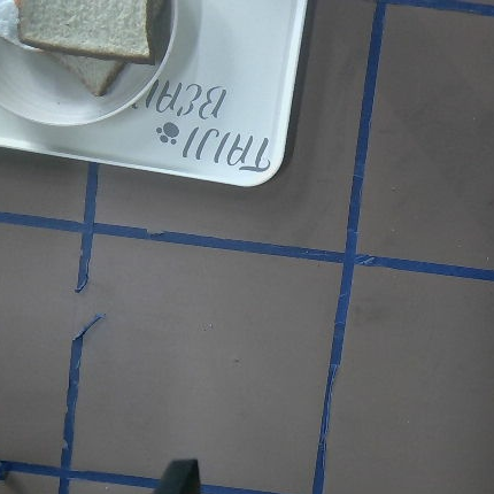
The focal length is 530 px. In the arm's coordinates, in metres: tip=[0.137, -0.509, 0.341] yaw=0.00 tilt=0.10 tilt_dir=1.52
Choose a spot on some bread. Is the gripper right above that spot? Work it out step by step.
Bread: at (103, 29)
Spot straight below the gripper: (332, 332)
Error right in the image ≈ -0.184 m
Error up in the image ≈ 0.264 m
Image right, in the arm's axes = (cos(yaw), sin(yaw)) = (cos(0.00), sin(0.00)) = (1.000, 0.000)
Image up, in the arm's axes = (-sin(yaw), cos(yaw)) = (0.000, 1.000)
Move = error right · image right + error up · image up = -0.184 · (1.000, 0.000) + 0.264 · (0.000, 1.000) = (-0.184, 0.264) m
New position = tip + move = (0.137, -0.509) + (-0.184, 0.264) = (-0.047, -0.245) m
Length of the move = √((-0.184)² + 0.264²) = 0.322 m
Lined up (within 0.02 m)? 0.322 ≥ 0.02, so no
